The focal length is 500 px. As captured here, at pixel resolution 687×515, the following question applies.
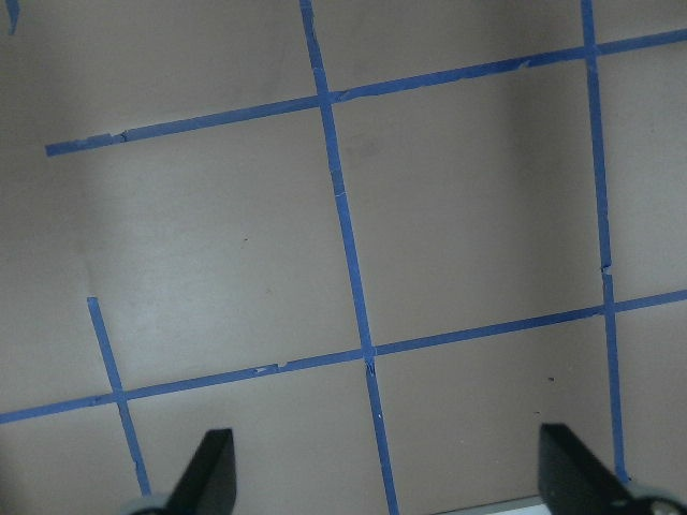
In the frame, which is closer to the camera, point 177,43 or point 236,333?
point 177,43

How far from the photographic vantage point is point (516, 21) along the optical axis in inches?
16.93

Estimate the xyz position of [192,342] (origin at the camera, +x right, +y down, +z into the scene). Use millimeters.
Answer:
(-147, 82, 479)

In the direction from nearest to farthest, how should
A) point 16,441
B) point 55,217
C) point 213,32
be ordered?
1. point 213,32
2. point 55,217
3. point 16,441

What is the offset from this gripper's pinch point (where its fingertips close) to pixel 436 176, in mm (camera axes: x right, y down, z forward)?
(71, -132, 295)

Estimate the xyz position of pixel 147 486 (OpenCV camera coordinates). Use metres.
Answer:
(-0.202, 0.234, 0.509)

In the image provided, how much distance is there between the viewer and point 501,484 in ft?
1.706

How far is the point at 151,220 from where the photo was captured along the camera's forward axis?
0.455 metres

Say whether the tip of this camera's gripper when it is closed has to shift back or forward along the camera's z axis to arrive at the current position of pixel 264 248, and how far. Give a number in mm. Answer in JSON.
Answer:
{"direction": "forward", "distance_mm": 303}

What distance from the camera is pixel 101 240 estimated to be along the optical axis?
45.7cm

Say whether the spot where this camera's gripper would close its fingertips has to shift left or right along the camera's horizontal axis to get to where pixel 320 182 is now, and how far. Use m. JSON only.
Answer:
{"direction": "left", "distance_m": 0.035}

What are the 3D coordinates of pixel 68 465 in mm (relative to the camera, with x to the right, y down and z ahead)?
(-280, 210, 501)

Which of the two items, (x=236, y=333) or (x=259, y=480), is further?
(x=259, y=480)

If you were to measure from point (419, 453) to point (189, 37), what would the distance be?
0.449 m

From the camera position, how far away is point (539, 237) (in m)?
0.469

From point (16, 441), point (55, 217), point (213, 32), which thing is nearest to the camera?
point (213, 32)

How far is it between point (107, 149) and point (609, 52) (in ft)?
1.477

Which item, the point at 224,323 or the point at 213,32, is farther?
the point at 224,323

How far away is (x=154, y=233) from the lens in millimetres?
457

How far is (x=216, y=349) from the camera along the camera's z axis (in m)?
0.481

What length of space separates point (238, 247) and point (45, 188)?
17.9 centimetres

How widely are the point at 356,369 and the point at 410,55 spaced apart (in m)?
0.295

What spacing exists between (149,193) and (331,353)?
0.737 feet

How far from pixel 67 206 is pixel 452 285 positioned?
0.362 m

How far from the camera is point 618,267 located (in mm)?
477

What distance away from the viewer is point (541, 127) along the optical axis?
0.448m

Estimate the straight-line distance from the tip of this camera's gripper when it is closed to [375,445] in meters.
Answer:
0.372
